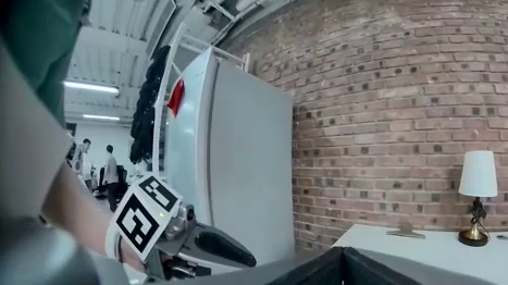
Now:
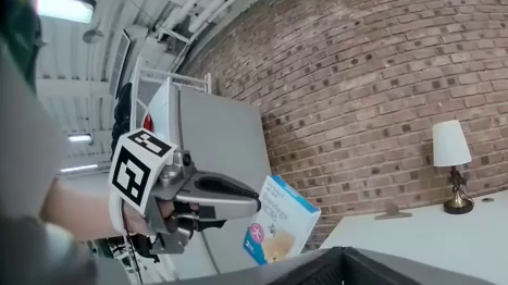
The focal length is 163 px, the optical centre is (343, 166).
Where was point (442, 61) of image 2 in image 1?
[485, 88]
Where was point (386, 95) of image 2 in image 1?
[424, 111]
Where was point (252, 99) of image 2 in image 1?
[288, 88]
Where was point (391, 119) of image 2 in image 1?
[424, 136]
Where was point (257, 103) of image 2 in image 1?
[291, 93]
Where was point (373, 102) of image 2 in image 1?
[410, 116]
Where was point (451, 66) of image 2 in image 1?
[494, 96]
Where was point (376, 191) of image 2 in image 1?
[394, 206]
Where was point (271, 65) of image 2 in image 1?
[312, 58]
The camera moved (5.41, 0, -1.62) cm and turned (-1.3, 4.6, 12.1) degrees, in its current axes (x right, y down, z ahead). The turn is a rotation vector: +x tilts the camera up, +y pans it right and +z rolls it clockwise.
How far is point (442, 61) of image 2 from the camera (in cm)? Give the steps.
Same point in image 1: (485, 88)
Lens distortion: too large to triangulate
Depth ≈ 66.7 cm
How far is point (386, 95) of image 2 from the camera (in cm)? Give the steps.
Same point in image 1: (424, 111)
Lens distortion: too large to triangulate
Depth ≈ 77.2 cm
